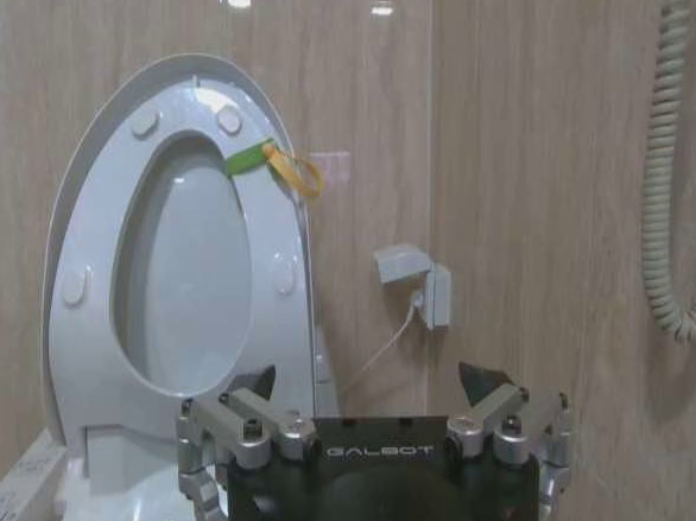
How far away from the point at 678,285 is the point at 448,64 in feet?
2.003

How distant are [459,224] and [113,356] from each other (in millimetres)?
615

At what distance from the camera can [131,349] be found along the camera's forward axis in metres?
0.599

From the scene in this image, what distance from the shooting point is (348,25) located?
88.5 centimetres

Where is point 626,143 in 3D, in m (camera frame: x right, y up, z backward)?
(0.259, 0.082, -0.347)

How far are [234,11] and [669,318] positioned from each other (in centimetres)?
89.7

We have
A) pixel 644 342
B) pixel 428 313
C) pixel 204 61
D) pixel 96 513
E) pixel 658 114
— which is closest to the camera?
pixel 658 114

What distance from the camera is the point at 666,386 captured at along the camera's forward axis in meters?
0.311

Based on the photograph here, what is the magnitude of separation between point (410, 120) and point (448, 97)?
0.131m

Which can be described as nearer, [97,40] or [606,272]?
[606,272]

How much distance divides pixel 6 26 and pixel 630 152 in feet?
3.765

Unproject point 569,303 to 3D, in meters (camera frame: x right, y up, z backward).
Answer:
(0.252, -0.036, -0.429)

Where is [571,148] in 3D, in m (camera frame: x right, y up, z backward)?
(0.252, 0.095, -0.423)

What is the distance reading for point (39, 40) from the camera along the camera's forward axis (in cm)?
83.3

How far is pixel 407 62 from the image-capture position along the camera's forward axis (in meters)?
0.903

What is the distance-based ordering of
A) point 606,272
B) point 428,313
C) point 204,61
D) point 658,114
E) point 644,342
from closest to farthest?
point 658,114, point 644,342, point 606,272, point 204,61, point 428,313

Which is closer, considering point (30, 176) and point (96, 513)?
point (96, 513)

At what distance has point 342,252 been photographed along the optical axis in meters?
0.936

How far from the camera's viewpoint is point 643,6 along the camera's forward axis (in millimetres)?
330

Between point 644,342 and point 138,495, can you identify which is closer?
point 644,342

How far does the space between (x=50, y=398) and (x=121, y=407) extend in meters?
0.103

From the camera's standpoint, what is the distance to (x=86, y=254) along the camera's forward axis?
56.7 centimetres

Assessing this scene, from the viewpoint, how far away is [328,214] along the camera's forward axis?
0.927m
